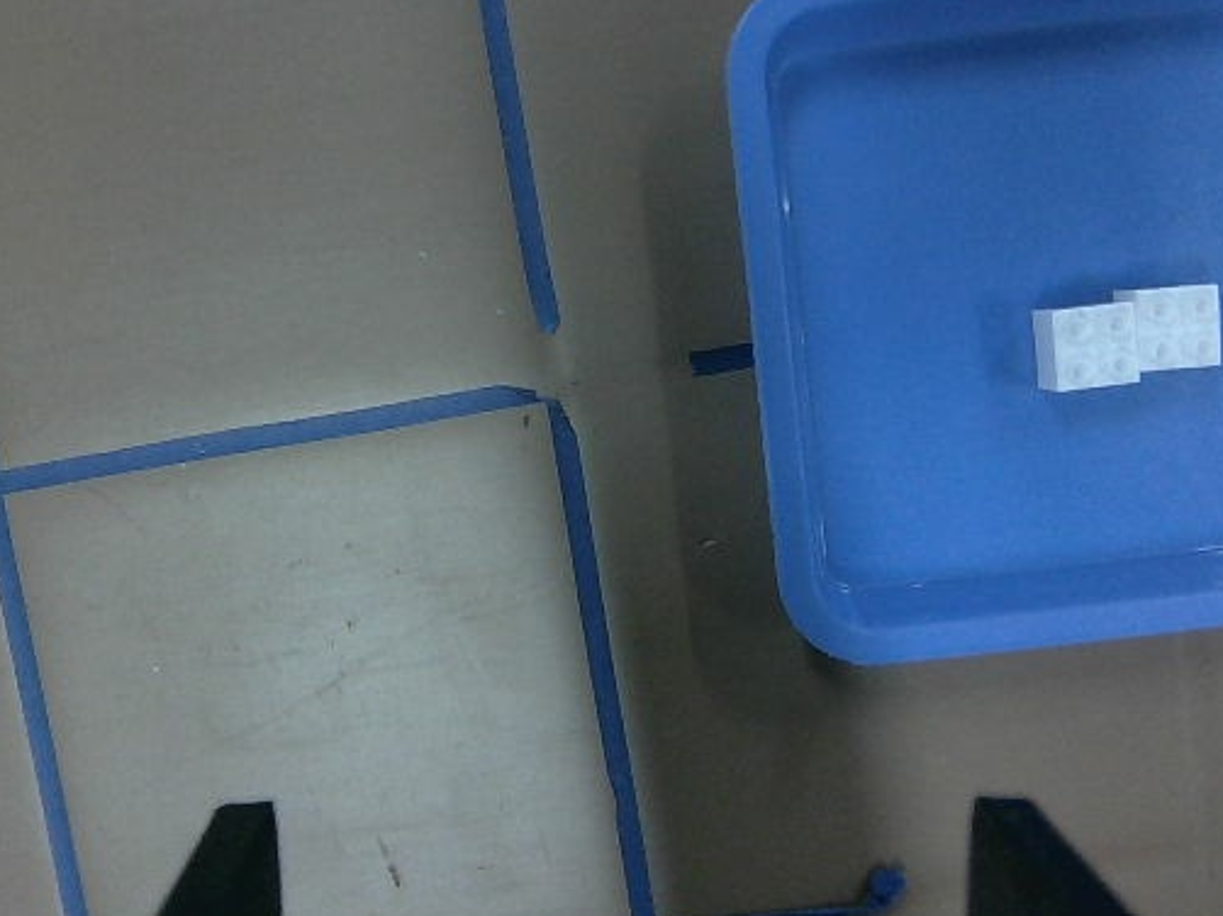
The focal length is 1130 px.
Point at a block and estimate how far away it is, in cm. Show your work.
Location: (1085, 347)
Edge pixels: (1083, 308), (1090, 388)
Span in pixels = sqrt((1090 - 1083)^2 + (388 - 308)^2) = 80 px
Actual span ≈ 3.2 cm
Depth = focal length * actual span / span in pixels = 1130 * 3.2 / 80 = 45.2 cm
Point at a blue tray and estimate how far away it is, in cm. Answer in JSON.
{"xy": [987, 135], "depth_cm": 45.6}
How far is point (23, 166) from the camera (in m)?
0.466
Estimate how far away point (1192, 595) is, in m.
0.440
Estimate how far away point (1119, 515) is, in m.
0.467
